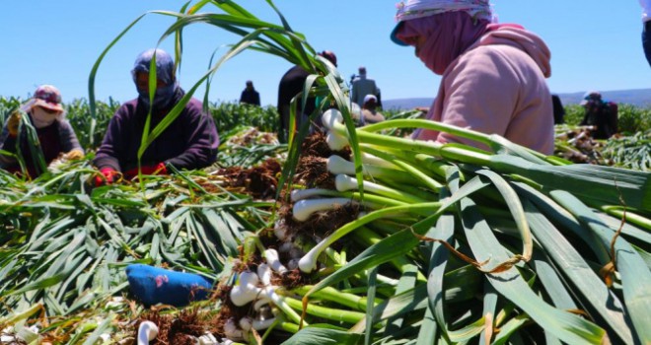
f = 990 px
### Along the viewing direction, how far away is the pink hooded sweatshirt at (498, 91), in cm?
311.1 centimetres

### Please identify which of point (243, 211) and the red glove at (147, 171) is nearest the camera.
point (243, 211)

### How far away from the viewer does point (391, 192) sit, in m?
2.481 metres

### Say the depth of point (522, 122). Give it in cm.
322.6 centimetres

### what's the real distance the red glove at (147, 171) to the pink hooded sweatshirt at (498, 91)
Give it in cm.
206.7 centimetres

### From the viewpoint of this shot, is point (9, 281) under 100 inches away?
no

